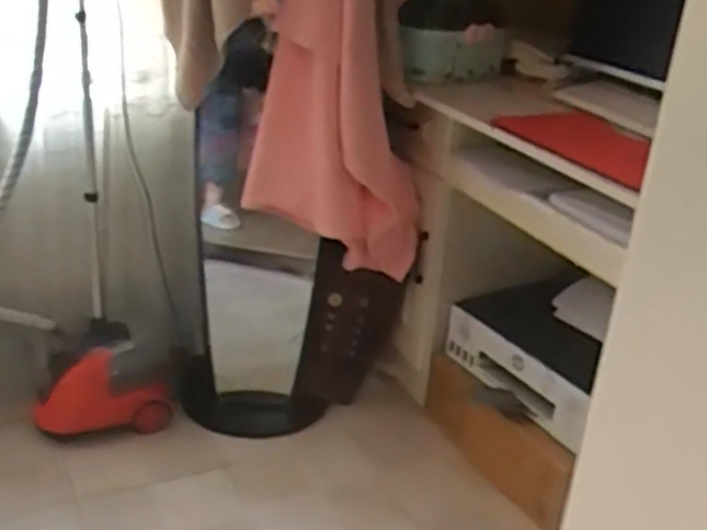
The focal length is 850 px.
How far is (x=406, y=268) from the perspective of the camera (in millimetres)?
1865

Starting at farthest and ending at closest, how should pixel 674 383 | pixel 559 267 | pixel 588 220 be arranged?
pixel 559 267 → pixel 588 220 → pixel 674 383

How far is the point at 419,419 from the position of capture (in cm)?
196.1

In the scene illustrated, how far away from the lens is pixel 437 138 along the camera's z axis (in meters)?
1.906

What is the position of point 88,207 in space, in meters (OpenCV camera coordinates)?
(-0.558, -0.121, 1.794)

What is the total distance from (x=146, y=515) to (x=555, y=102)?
1163 mm

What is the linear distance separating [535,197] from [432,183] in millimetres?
355

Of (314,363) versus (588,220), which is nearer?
(588,220)

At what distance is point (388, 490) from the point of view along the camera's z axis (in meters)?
1.775

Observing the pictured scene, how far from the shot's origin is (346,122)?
63.70 inches

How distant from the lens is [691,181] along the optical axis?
714mm

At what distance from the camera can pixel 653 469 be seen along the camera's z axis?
875mm

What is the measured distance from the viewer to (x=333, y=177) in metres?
1.636

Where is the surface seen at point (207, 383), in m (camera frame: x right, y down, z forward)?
(-0.321, 0.261, 1.884)

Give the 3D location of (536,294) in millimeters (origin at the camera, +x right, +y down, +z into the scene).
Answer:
(406, 64, 1889)

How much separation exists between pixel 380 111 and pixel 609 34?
52.5cm

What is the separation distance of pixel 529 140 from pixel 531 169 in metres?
0.070

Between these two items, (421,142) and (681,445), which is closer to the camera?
(681,445)

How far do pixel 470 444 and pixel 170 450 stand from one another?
64.3 centimetres

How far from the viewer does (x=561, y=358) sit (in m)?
1.887

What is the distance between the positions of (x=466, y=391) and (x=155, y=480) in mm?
679

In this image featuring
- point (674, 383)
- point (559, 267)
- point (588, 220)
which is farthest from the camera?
point (559, 267)
